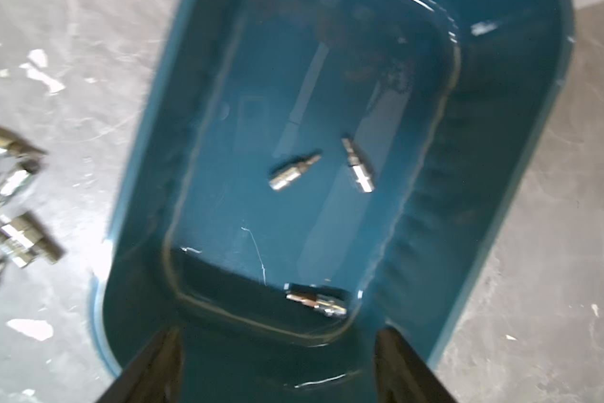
* **the storage box at (498, 110) separation from fingertips (m):** 0.15
